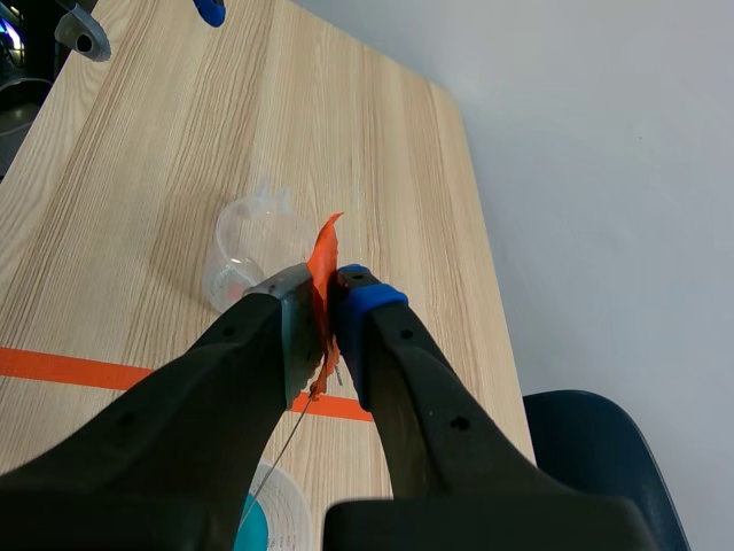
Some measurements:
Pixel [140, 369] is at a depth of 36.2 centimetres.
Checking pixel [430, 404] against pixel [290, 77], the farther from the camera turns out to be pixel [290, 77].
The difference in camera distance, pixel [633, 35] minus pixel [249, 327], is 60.5 centimetres.
Pixel [288, 490] lies at roughly 37.7 centimetres from the camera.
